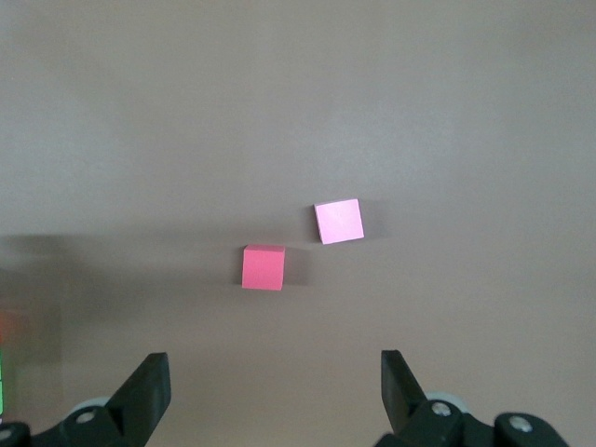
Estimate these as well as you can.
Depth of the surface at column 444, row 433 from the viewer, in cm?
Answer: About 9.4 cm.
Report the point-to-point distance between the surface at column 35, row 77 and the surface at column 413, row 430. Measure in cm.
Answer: Estimated: 72.4 cm.
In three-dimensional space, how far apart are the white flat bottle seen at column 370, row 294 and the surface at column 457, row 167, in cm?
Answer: No white flat bottle in view, so I can't say.
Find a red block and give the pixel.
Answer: column 263, row 268
